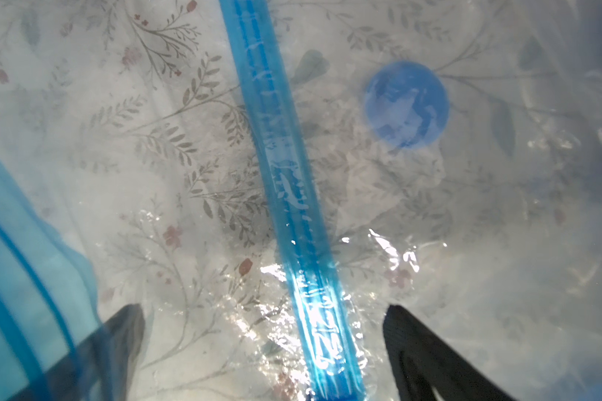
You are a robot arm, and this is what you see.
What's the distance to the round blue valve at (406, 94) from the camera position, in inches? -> ~6.5 in
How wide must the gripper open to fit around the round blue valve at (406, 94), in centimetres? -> ~5.6 cm
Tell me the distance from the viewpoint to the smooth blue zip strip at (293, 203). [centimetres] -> ~15.7 cm
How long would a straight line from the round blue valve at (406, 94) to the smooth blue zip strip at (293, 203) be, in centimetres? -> ~10.2 cm
